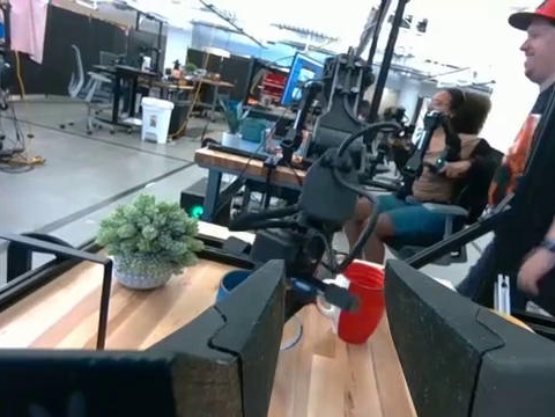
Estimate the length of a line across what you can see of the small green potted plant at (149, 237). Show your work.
Physical size ≈ 12.9 cm
Endpoints: (131, 203), (170, 277)
Apparent size = √((170 − 131)² + (277 − 203)²) = 84 px
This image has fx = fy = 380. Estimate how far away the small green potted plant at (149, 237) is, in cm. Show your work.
Depth = focal length × physical size / apparent size = 380 × 12.9 / 84 = 58.4 cm
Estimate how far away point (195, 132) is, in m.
5.79
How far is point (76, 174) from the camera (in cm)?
360.3
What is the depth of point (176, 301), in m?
0.58
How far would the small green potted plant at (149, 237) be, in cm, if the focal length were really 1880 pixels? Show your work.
Depth = focal length × physical size / apparent size = 1880 × 12.9 / 84 = 288.7 cm
